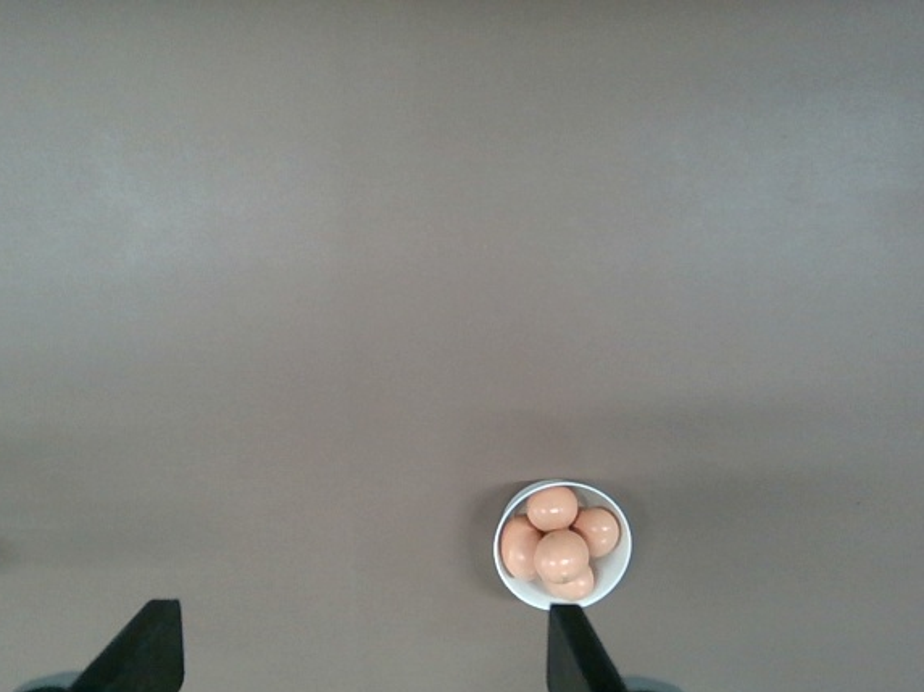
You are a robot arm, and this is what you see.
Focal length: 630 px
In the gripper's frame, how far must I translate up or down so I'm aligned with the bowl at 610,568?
Down: 13.9 centimeters.
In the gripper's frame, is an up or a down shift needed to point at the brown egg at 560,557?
Down.
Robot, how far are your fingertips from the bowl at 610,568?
43.0 centimeters.
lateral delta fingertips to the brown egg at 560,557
Right: 13.5 centimeters.
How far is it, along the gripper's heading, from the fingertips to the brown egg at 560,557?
33.2 centimeters.
